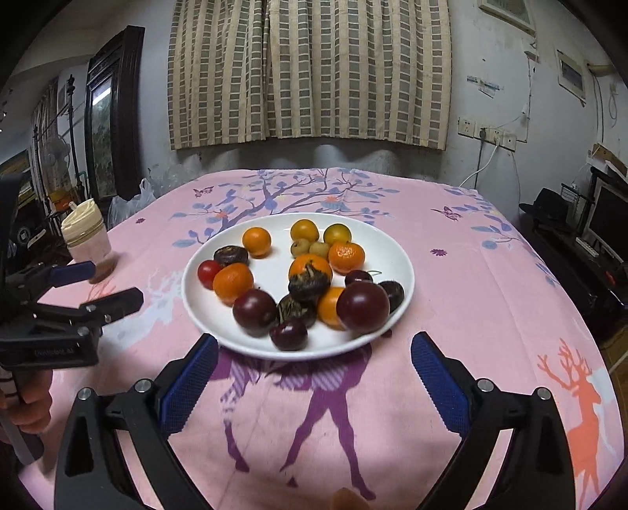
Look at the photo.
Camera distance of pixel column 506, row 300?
232 millimeters.
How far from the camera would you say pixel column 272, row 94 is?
822 millimeters.
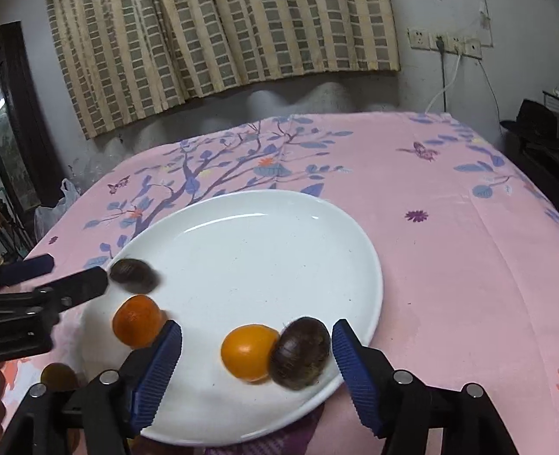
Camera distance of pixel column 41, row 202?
1136 millimeters.
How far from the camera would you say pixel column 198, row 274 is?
247 millimeters.
